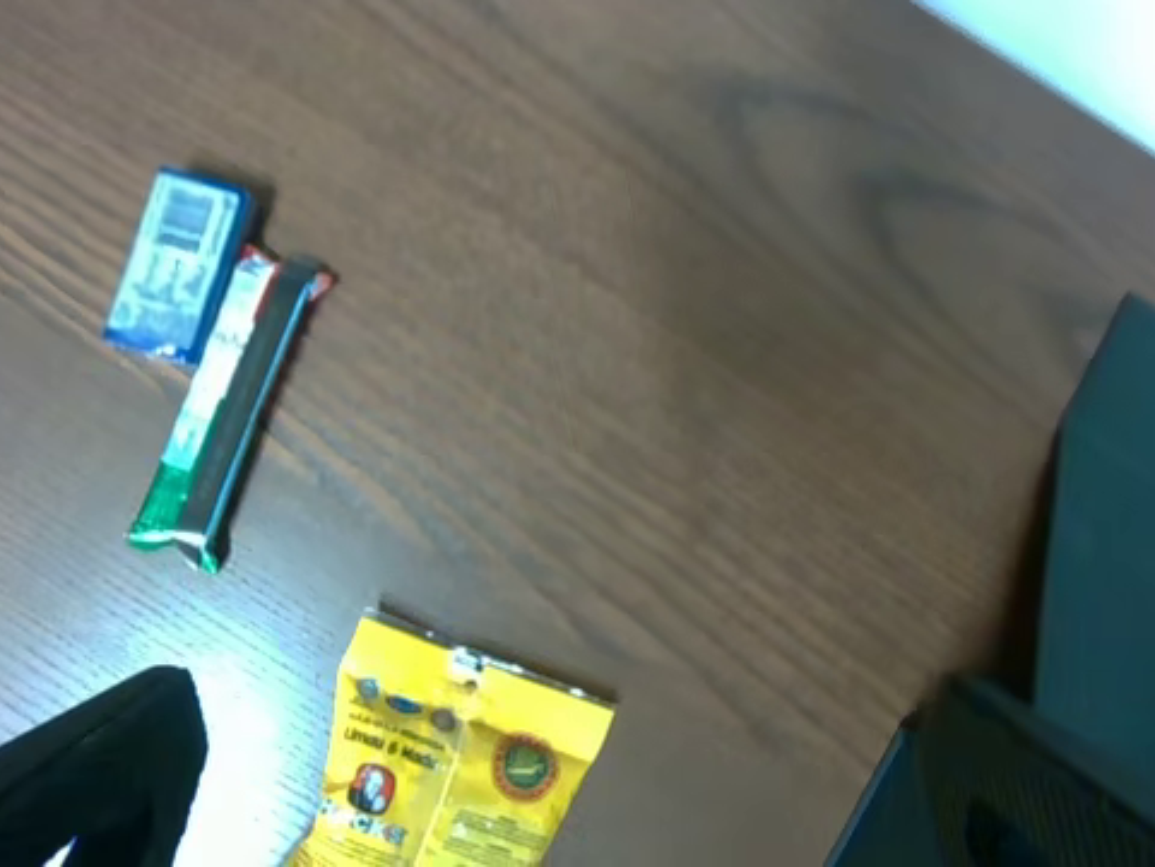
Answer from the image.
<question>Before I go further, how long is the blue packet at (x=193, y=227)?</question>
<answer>0.08 m.</answer>
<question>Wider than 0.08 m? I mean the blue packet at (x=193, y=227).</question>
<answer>No.</answer>
